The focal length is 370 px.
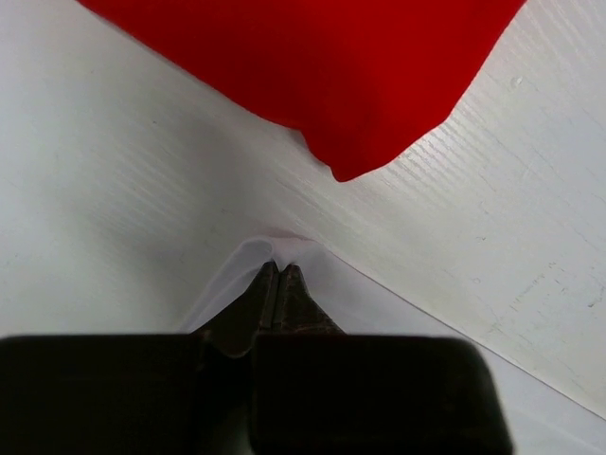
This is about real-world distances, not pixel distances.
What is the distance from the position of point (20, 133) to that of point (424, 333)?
0.595 feet

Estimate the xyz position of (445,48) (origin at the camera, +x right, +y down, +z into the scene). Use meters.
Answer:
(0.043, -0.052, 0.105)

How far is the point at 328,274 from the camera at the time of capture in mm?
157

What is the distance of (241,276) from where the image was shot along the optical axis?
0.509 ft

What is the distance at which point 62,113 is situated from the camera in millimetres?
129

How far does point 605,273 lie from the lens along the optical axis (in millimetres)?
163

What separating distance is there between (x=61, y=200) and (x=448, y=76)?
0.14 m

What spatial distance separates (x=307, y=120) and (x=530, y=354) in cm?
15.8

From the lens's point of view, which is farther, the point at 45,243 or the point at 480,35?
the point at 45,243

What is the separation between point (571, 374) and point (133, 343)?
0.22 meters

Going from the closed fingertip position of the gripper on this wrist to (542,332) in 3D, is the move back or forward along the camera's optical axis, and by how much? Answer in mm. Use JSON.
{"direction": "forward", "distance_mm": 24}

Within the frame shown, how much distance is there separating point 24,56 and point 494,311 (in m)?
0.21

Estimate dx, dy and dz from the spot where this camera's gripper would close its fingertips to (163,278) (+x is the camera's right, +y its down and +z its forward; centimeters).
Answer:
(-5.0, 0.3, 0.5)

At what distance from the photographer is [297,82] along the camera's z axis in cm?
10.8

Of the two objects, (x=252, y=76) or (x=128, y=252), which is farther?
(x=128, y=252)

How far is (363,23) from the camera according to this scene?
10.2cm

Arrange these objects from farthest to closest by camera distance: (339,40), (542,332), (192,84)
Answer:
(542,332) > (192,84) > (339,40)

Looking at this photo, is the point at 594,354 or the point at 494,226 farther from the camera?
the point at 594,354

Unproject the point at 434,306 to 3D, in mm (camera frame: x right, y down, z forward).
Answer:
(62, 34, 165)

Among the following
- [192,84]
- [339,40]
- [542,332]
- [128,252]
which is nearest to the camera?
[339,40]

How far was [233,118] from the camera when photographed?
13.2cm

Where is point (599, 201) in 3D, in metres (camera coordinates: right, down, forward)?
(0.125, -0.012, 0.151)

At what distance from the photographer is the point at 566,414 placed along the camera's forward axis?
19.4cm

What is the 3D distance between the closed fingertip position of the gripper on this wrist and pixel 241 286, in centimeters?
2.0

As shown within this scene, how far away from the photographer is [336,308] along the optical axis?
16.4 cm

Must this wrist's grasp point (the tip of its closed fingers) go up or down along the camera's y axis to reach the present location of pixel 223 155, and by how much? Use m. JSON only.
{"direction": "up", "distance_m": 0.044}
